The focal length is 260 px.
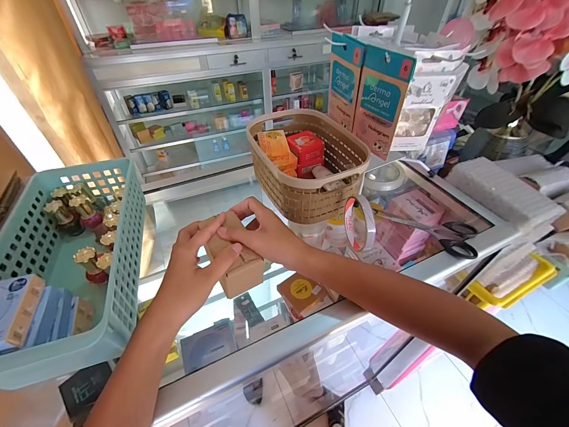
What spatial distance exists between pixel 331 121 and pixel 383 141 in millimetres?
120

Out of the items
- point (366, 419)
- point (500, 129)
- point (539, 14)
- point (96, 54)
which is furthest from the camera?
point (96, 54)

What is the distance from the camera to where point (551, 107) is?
2.074 feet

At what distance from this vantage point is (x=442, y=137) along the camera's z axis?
592 millimetres

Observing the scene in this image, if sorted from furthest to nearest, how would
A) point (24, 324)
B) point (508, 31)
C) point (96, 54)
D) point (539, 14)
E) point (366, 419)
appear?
point (96, 54)
point (366, 419)
point (508, 31)
point (539, 14)
point (24, 324)

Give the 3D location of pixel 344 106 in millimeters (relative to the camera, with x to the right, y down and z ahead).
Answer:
(100, -177, 427)

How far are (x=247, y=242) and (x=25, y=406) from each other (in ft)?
1.612

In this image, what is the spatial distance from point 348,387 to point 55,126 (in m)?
1.494

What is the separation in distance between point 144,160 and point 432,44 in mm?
2084

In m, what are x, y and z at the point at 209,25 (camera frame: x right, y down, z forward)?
(-0.465, -1.167, 1.596)

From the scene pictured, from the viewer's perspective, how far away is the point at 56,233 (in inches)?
15.19

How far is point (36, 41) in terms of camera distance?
0.743 meters

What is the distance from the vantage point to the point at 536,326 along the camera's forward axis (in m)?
1.266

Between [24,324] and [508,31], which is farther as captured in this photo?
[508,31]

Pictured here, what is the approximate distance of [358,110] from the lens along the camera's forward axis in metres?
0.402

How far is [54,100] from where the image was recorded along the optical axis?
33.02 inches

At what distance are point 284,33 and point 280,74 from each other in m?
0.298

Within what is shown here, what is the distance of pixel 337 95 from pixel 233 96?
4.588ft

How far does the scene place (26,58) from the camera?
747 mm

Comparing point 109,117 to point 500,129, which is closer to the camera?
point 500,129

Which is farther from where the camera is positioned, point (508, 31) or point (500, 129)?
point (500, 129)

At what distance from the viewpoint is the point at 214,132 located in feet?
5.820

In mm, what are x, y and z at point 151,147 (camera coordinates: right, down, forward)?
(-889, -441, 1717)
